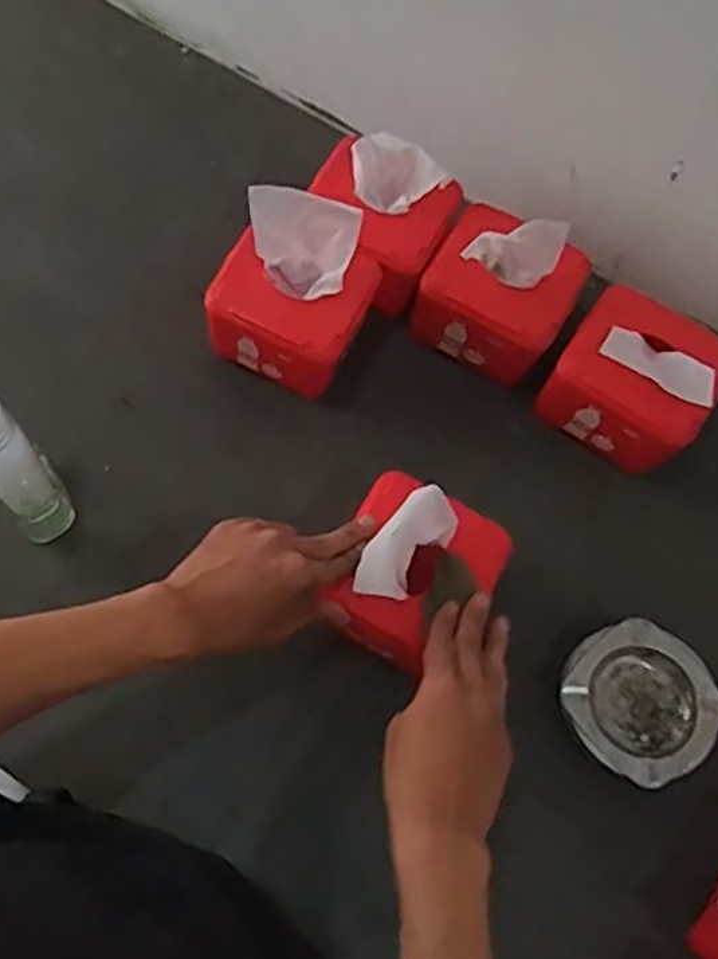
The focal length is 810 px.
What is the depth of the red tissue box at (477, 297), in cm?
72.6
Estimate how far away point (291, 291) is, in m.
0.66
